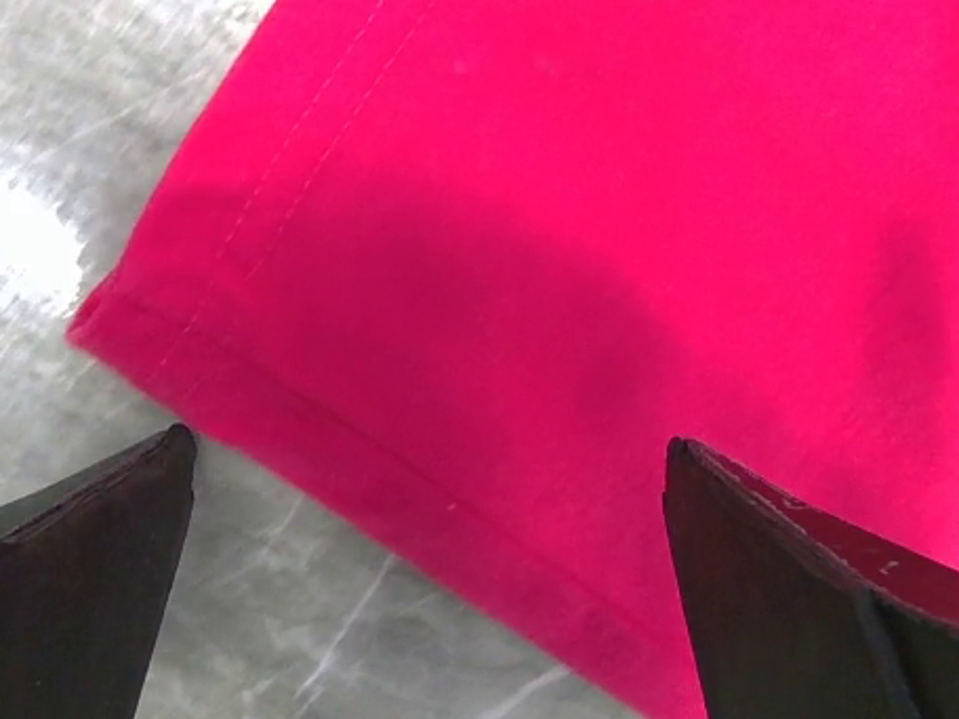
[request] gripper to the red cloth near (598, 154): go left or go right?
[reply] Right.
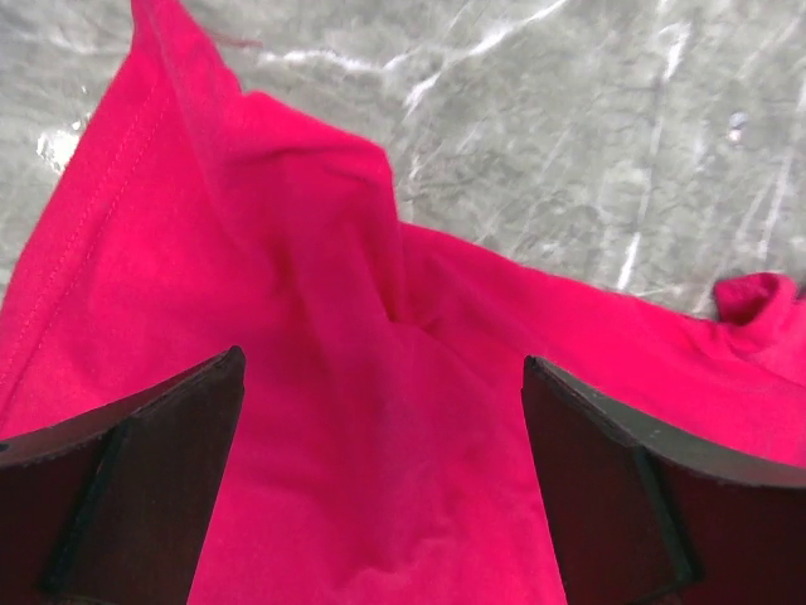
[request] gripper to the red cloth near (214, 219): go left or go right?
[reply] Left.
